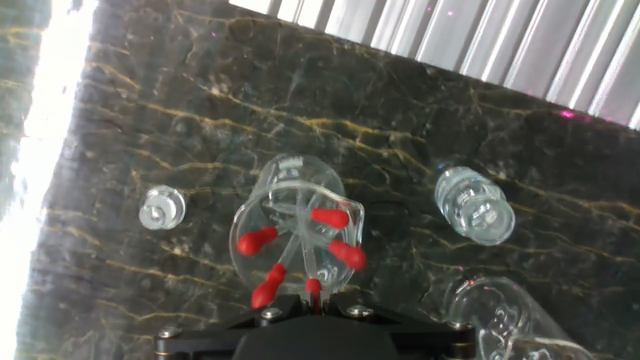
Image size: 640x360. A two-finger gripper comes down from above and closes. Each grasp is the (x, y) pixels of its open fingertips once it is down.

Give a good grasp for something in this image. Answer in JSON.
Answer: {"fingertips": [[433, 198], [518, 225]]}

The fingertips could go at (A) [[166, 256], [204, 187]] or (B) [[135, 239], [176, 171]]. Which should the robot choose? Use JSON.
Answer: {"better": "B", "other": "slips"}

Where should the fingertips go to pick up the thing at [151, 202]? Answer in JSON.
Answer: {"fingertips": [[152, 235], [168, 182]]}

